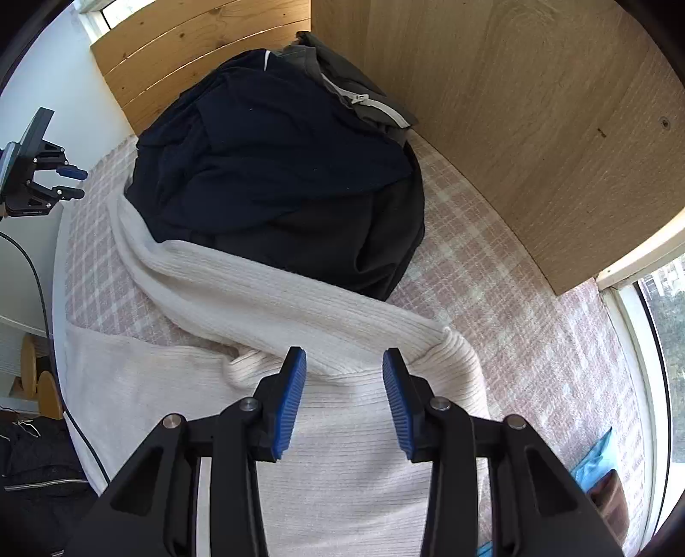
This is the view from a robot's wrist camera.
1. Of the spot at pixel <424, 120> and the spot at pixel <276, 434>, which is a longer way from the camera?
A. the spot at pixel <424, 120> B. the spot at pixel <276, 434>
A. the spot at pixel <424, 120>
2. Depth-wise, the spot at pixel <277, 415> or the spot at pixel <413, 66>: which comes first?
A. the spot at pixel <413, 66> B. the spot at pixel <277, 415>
B. the spot at pixel <277, 415>
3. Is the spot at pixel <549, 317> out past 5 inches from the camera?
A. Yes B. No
A. Yes
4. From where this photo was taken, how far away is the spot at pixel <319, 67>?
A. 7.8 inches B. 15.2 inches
A. 7.8 inches
